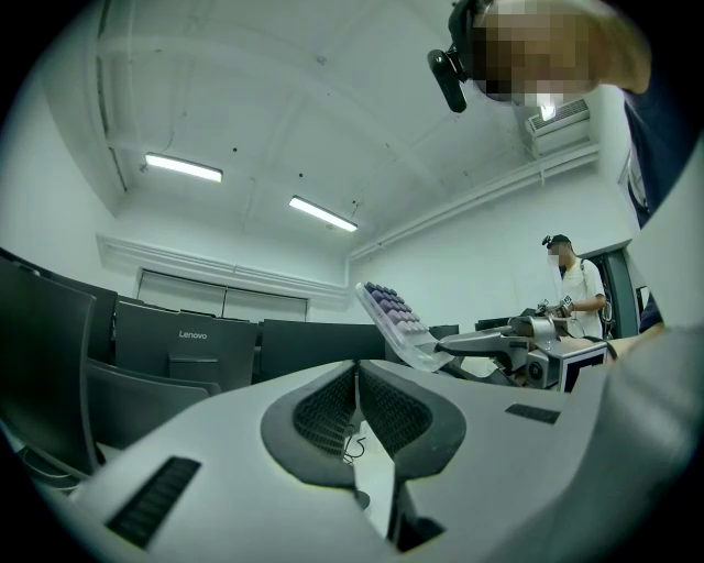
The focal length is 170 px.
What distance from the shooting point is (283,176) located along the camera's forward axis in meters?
2.216

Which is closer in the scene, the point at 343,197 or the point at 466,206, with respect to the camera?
the point at 466,206

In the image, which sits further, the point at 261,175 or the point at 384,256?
the point at 384,256

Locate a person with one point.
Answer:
(572, 291)

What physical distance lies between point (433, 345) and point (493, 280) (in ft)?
7.769

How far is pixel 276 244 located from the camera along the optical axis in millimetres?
2979

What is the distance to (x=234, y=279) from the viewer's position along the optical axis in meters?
2.459

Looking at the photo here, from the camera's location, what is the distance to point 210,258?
82.81 inches

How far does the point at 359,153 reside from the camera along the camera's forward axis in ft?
6.374

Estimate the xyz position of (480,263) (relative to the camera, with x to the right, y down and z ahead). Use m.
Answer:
(1.756, -0.263, 1.972)

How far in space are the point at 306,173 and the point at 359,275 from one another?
2.300 metres

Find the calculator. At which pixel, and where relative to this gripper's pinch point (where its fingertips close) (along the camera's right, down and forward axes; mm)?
(396, 318), offset (46, -9, 90)

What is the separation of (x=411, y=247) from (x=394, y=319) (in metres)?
2.927

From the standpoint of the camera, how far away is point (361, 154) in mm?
1955

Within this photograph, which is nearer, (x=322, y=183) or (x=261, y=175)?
(x=261, y=175)

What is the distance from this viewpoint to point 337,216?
243.8 centimetres

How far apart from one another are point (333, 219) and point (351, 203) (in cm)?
64.2

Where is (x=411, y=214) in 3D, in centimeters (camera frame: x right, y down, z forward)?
(109.3, -125.8, 288.0)

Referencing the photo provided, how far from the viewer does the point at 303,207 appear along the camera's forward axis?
2.181 meters
